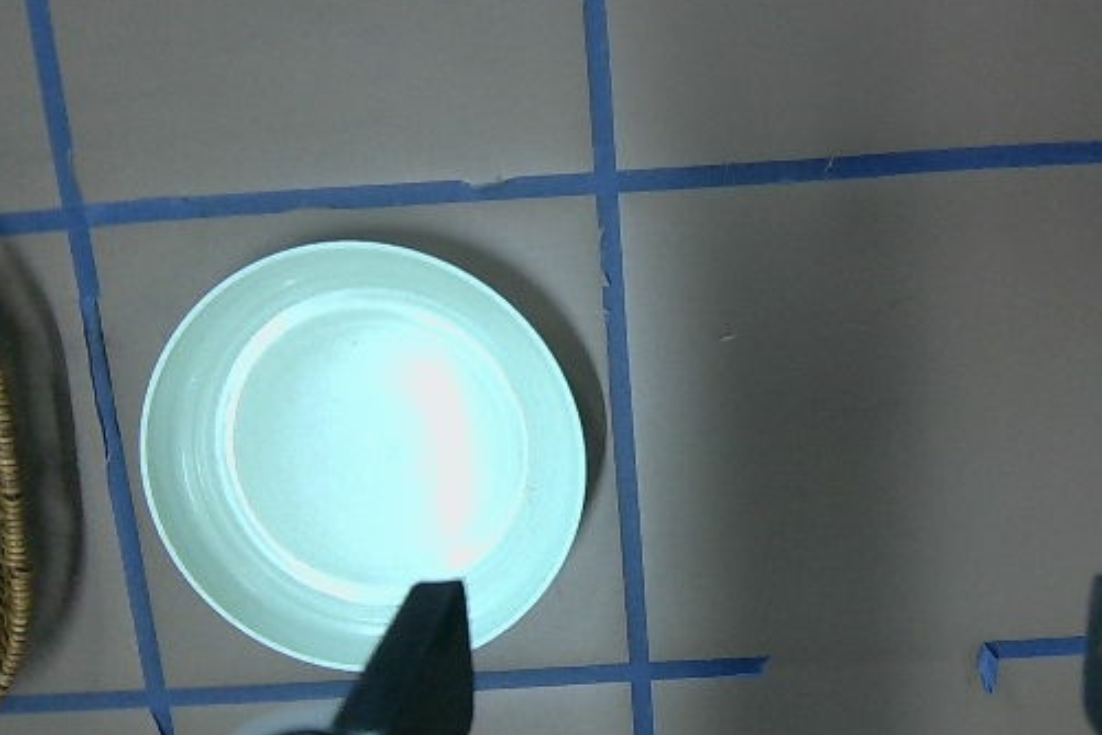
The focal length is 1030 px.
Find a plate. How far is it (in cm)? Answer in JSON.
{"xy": [364, 425], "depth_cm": 47.5}
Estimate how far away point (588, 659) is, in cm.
50.5
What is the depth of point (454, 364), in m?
0.47
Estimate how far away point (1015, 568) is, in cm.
49.6
